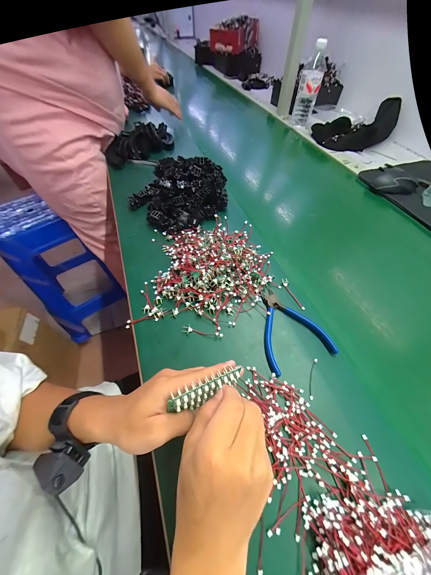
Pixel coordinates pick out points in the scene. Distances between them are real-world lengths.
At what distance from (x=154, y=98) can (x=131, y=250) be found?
0.595 metres

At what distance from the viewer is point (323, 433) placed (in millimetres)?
268

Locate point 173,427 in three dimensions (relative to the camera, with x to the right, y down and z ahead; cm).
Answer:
(-4.0, 13.4, 20.6)

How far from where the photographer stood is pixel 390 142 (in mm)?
803

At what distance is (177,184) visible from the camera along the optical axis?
1.619 feet

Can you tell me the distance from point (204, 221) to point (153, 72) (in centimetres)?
125.1

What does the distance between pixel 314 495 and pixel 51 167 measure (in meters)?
0.871

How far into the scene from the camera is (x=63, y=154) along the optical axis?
568 mm

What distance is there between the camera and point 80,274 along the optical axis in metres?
1.391

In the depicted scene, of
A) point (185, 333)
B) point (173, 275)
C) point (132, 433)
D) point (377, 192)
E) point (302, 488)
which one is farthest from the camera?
point (377, 192)

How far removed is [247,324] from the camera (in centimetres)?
36.3

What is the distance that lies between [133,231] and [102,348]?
88.2 centimetres

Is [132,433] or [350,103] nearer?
[132,433]

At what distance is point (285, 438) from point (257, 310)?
7.21 inches

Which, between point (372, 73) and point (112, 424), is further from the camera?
point (372, 73)

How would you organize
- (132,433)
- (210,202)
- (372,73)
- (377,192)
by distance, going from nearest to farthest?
(132,433) → (210,202) → (377,192) → (372,73)

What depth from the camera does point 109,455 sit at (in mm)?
375

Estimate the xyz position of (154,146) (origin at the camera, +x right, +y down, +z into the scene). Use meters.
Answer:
(-0.203, -0.471, 0.720)

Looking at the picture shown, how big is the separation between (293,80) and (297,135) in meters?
0.208

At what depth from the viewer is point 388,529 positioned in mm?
213

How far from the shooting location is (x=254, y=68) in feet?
4.705

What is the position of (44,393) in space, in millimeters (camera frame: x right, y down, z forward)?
(-241, 149, 303)

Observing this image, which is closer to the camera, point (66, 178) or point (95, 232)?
point (66, 178)
